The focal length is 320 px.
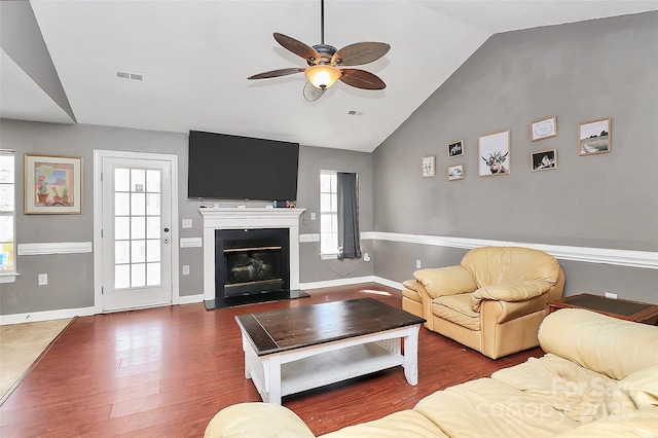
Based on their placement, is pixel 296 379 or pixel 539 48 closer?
pixel 296 379

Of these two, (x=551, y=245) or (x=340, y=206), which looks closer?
(x=551, y=245)

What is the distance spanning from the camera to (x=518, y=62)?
3.53 meters

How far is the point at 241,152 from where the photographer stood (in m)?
4.88

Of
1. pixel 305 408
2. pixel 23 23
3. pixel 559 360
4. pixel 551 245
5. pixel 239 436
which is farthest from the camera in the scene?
pixel 551 245

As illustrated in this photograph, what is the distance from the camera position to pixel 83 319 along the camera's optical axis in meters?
4.02

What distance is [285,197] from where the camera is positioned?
5.27 m

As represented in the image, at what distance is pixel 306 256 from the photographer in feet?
18.2

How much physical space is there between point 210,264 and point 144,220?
42.8 inches

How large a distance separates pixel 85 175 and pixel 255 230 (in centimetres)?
232

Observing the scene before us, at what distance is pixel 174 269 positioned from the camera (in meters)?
4.62

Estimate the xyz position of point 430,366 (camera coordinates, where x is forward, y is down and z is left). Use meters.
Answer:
(2.68, 1.23, -0.85)

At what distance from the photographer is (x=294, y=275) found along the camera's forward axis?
5.37 m

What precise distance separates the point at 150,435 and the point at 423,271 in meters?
2.69

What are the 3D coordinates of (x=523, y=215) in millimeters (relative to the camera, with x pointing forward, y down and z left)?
(3537, -40, -2151)

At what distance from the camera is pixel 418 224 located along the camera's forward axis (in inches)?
196

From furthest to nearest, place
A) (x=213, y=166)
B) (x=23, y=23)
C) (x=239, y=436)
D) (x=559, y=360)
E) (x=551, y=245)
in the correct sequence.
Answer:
(x=213, y=166)
(x=551, y=245)
(x=23, y=23)
(x=559, y=360)
(x=239, y=436)

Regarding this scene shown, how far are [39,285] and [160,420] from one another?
3.20 metres

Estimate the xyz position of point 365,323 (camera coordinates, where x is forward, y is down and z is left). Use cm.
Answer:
(239, 78, -27)

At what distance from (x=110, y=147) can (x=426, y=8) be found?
4.20m

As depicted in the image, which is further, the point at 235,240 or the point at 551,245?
the point at 235,240

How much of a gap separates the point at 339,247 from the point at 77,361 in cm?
388

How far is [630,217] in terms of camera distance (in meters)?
2.73
